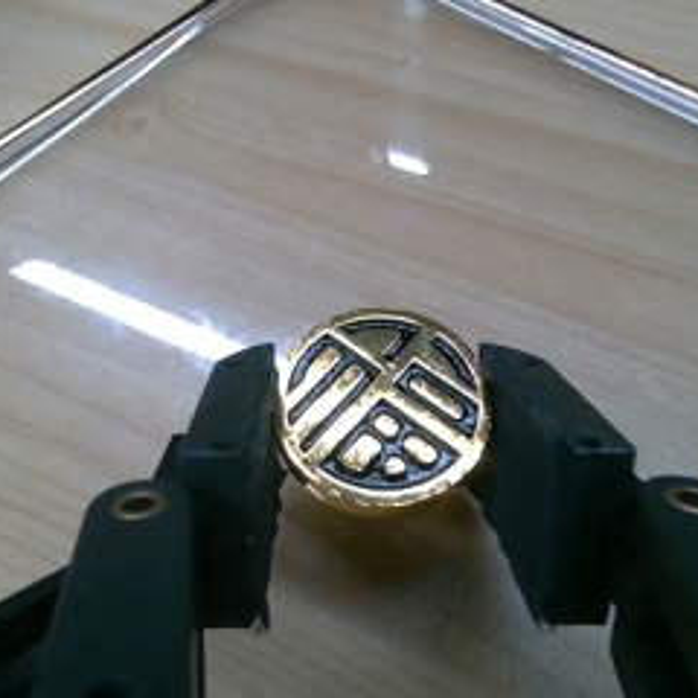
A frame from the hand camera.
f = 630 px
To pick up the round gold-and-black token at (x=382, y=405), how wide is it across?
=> 0.028 m.
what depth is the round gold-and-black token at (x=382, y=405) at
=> 0.087 m.
